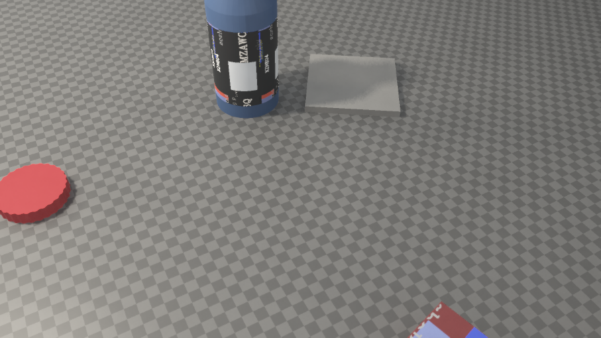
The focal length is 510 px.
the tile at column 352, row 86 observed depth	21 in
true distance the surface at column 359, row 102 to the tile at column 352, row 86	1 in
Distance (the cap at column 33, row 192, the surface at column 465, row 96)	16 in
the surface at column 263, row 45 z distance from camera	18 in
